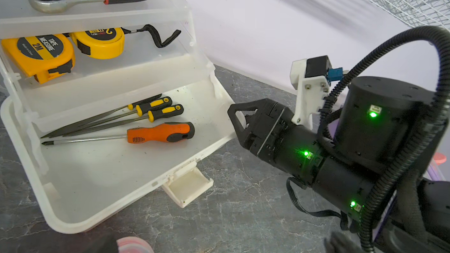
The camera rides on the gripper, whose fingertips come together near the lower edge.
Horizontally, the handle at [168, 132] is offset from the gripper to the left.
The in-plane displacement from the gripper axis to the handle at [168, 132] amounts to 7.3 cm to the left and 6.9 cm down.
